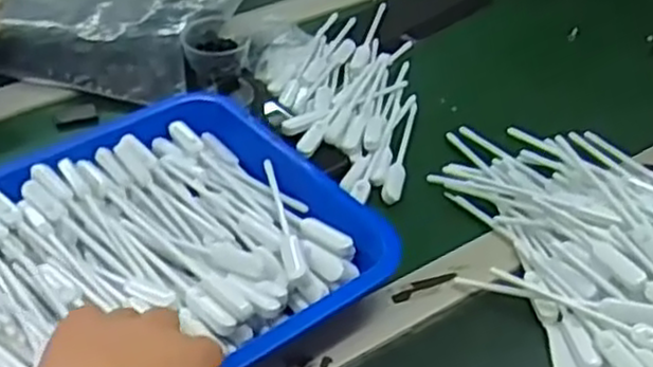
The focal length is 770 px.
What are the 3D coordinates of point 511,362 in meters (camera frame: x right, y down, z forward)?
(0.125, 0.121, 0.509)

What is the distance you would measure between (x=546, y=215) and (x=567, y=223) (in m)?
0.019

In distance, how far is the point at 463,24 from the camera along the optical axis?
861 mm

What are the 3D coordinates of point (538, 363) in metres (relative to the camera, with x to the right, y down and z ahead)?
(0.142, 0.121, 0.504)

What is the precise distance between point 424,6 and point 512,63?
129mm

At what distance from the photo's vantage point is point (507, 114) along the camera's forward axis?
0.717m

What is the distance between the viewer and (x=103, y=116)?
70.5 cm

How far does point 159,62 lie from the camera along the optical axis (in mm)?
734

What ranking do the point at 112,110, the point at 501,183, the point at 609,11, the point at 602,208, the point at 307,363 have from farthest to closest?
the point at 609,11, the point at 112,110, the point at 501,183, the point at 602,208, the point at 307,363

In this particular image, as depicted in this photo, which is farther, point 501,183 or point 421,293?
point 501,183

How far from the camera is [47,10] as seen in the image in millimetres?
764

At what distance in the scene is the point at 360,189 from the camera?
0.628 meters

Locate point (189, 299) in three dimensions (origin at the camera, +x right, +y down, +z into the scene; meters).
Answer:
(-0.087, 0.074, 0.484)

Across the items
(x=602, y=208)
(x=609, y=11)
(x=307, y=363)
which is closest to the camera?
(x=307, y=363)

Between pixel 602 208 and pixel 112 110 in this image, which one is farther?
pixel 112 110

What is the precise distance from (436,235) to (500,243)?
50 millimetres

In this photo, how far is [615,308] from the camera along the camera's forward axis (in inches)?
19.93

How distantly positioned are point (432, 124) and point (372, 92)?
6.5 cm

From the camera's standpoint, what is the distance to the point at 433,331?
531 millimetres

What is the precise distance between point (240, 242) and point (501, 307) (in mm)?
193

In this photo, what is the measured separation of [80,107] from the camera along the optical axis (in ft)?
2.352

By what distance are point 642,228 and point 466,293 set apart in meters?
0.137

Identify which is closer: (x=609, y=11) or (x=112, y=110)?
(x=112, y=110)
